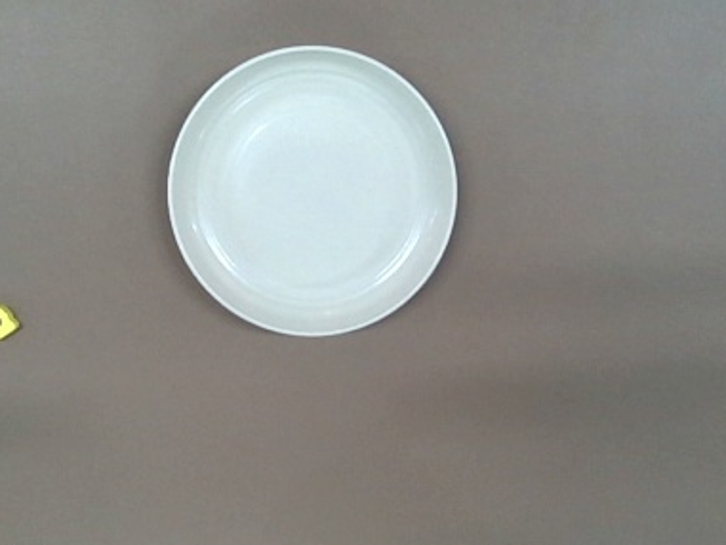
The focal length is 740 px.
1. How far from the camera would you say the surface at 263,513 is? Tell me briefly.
Depth: 22.8 in.
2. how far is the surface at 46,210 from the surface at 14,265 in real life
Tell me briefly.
It comes to 1.9 in.
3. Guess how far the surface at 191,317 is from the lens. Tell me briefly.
That's 21.4 in.
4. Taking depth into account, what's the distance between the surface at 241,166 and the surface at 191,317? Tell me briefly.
Roughly 4.7 in in a straight line.
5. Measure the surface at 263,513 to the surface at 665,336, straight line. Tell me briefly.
Roughly 13.5 in.
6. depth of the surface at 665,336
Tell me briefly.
About 22.6 in.
